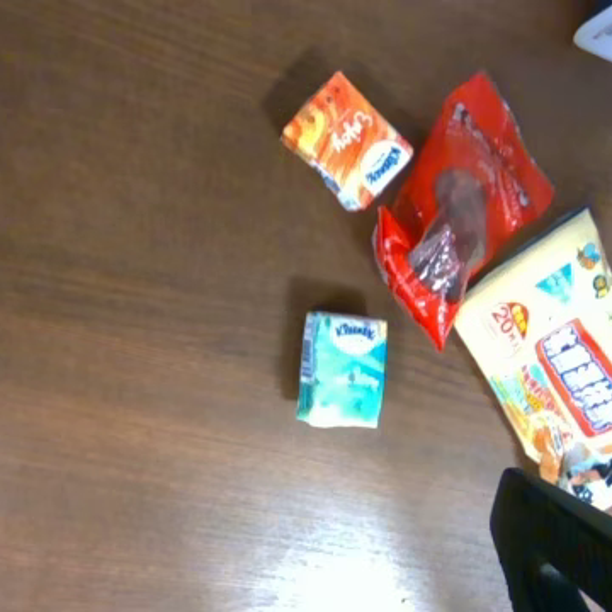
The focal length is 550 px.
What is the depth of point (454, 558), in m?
0.43
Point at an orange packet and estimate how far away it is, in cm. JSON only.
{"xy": [339, 135], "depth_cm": 35.1}
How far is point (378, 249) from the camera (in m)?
0.36
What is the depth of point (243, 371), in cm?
38.5
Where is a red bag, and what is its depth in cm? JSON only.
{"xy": [475, 194], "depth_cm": 36.6}
